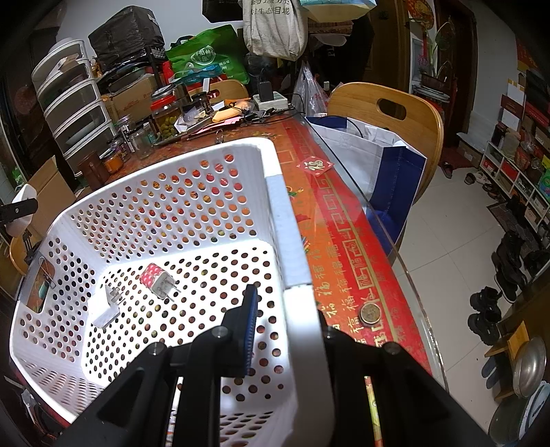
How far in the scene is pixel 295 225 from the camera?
93 mm

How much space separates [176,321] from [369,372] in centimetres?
18.7

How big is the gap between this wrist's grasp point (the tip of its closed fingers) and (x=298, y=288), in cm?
5.8

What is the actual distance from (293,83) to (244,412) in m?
0.981

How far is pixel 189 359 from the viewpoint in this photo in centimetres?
6.3

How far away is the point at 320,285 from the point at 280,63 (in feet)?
3.793

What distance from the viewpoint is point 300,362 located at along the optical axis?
2.38 inches

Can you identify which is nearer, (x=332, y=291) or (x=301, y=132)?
(x=332, y=291)

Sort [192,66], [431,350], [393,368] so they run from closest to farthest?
[393,368] → [431,350] → [192,66]

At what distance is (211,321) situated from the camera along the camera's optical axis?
0.610 ft

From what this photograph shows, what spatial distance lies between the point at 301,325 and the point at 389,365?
0.039 m

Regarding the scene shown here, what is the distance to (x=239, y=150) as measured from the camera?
16.8 cm

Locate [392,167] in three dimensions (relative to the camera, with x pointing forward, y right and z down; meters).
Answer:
(0.416, 0.281, -0.160)

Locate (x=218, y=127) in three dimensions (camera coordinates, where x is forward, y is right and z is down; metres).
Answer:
(0.539, -0.153, -0.313)

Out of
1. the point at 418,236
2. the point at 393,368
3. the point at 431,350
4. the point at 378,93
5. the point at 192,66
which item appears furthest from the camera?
the point at 418,236

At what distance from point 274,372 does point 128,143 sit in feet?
2.640

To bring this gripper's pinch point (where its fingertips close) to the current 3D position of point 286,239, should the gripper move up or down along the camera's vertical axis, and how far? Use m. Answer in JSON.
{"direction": "up", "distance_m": 0.035}

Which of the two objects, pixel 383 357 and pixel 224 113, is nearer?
pixel 383 357

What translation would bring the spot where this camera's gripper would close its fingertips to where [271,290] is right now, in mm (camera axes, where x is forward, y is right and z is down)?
(74, -1, 16)

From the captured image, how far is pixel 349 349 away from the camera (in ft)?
0.227

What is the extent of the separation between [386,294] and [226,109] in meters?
0.646

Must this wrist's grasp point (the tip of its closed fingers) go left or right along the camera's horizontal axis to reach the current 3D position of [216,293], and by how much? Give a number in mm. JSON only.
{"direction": "left", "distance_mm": 58}

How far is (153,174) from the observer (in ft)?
0.578

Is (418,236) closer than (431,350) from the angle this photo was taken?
No

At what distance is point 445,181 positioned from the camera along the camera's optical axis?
4.477 ft

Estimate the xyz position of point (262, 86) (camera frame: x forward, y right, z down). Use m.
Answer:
(0.543, -0.030, -0.473)

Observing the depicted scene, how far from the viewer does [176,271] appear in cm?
23.2
